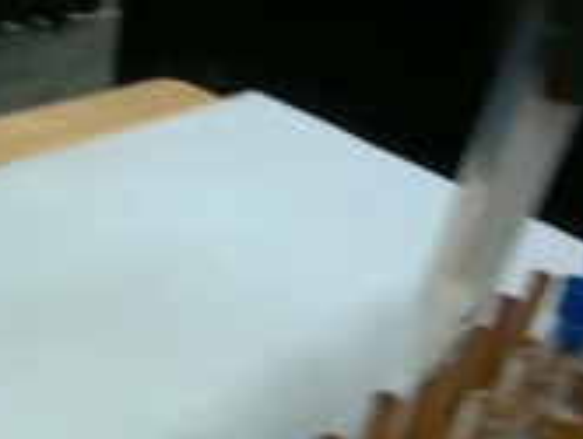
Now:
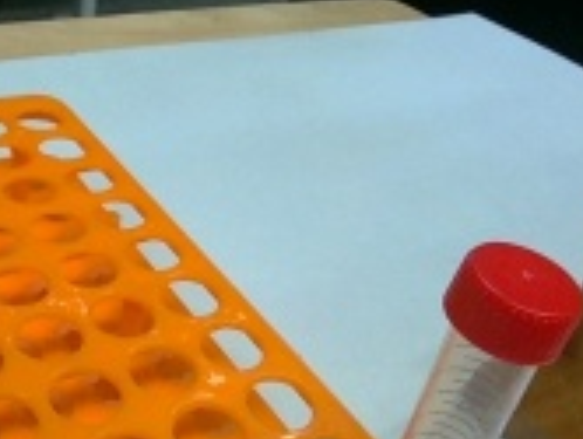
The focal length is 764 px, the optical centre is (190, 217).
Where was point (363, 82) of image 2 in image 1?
[131, 207]
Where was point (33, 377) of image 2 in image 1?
out of view
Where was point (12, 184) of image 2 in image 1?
out of view
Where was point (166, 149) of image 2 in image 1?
out of view
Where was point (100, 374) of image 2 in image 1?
out of view
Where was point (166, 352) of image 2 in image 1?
out of view
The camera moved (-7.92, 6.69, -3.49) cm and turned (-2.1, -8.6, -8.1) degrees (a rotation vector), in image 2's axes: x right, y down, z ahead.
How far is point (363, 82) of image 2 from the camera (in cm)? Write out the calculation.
In image 1: (131, 207)
Lens distortion: small
Without the rotation = (131, 207) rotated by (2.1, 8.6, 8.1) degrees = (250, 179)
Shift in x = 250 − 363 = -113 px
Pixels from centre = 250 − 190 = 60 px
Depth = (focal length × move right − pixels from centre × move ahead) ÷ shift = (764 × (-7.92) − 60 × (-3.49)) ÷ (-113) = (-6050.88 − (-209.4)) ÷ (-113) = -5841.48 ÷ (-113) = 51.7 cm
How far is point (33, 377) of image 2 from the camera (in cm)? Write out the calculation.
In image 1: out of view, so can't triangulate
Depth by eye ≈ 19.1 cm
